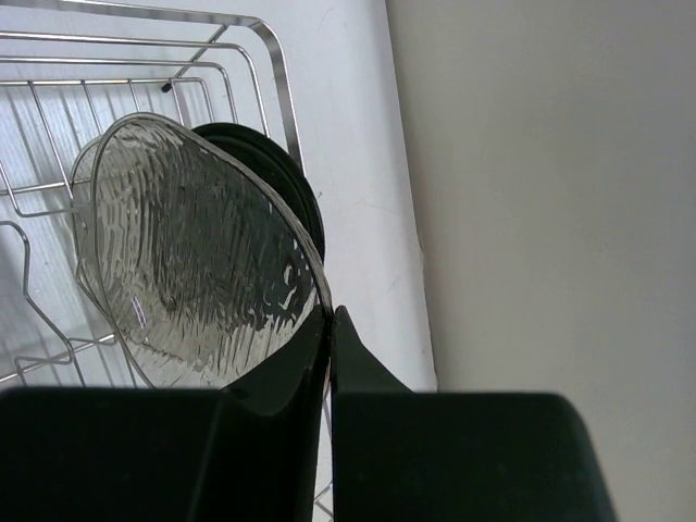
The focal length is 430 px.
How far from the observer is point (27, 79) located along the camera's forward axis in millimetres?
277

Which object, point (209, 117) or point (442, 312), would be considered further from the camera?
point (442, 312)

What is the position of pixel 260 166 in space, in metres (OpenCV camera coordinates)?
(-0.056, -0.064, 0.270)

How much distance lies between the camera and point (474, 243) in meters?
0.56

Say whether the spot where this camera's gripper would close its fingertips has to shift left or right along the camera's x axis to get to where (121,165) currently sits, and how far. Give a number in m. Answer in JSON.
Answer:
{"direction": "left", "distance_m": 0.096}

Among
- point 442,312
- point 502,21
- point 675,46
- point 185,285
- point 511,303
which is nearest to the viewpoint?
point 185,285

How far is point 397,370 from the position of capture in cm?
59.9

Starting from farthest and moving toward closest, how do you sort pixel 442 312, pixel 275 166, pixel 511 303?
pixel 442 312, pixel 511 303, pixel 275 166

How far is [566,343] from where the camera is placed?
0.52 m

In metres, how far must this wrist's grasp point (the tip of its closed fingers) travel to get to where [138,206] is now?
0.11

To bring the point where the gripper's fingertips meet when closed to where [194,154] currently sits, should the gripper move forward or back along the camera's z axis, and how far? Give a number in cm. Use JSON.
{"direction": "forward", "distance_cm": 2.2}

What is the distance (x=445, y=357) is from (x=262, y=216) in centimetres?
56.1

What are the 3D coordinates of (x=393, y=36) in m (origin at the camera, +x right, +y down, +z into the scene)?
(0.058, -0.297, 0.544)

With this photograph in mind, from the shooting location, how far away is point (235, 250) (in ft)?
0.56

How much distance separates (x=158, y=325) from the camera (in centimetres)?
20.1

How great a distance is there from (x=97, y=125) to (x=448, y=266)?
1.489ft

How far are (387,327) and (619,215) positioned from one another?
29.9 cm

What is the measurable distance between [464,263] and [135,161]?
47.6cm

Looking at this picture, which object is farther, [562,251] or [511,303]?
[511,303]

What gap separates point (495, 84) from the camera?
1.567 feet

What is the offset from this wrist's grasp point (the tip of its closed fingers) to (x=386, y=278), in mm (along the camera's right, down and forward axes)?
(57, -1, 417)

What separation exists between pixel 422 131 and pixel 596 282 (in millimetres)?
281

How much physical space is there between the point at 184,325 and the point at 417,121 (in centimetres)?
46.1

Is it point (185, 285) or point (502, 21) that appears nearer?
point (185, 285)

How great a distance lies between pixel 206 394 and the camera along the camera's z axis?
0.107 ft

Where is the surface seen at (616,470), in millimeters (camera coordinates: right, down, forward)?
(337, 256, 530)

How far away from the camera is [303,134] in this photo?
0.45m
